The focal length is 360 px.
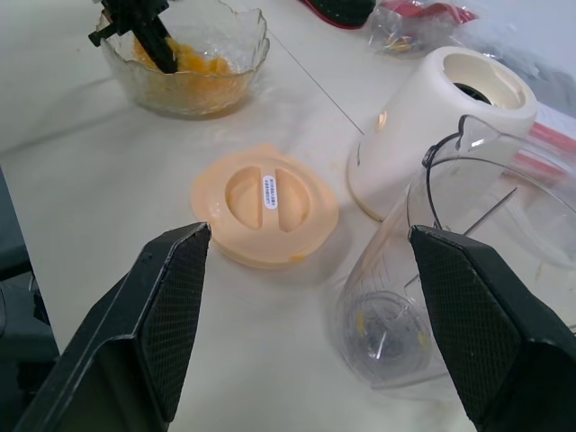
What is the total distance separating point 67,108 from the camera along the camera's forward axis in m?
0.358

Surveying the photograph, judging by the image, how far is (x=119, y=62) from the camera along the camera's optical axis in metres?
0.331

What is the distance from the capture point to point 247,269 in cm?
30.3

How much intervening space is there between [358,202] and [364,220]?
0.023 m

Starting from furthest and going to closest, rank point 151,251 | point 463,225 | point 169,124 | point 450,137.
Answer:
1. point 169,124
2. point 463,225
3. point 450,137
4. point 151,251

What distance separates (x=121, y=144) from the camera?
34.9 centimetres

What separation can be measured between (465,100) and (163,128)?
0.942ft

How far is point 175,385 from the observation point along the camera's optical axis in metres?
0.071

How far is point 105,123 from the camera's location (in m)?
0.359

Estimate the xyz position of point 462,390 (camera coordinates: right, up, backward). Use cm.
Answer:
(3.7, -3.7, -7.4)

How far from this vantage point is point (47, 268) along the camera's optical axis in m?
0.270

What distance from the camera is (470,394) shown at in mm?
71

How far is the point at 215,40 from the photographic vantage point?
1.421 ft

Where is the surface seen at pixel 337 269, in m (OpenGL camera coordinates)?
(0.048, -0.048, -0.323)

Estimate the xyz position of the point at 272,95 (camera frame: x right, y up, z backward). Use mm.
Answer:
(-16, 153, -449)

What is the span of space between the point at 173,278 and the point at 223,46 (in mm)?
430

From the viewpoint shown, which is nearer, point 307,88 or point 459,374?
point 459,374

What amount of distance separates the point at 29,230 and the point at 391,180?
1.033 feet

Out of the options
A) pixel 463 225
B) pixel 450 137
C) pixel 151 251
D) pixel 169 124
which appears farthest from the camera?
pixel 169 124

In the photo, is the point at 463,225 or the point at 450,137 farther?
the point at 463,225

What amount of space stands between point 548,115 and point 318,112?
31.5 cm

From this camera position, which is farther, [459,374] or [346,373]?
[346,373]

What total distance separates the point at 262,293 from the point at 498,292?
242 millimetres
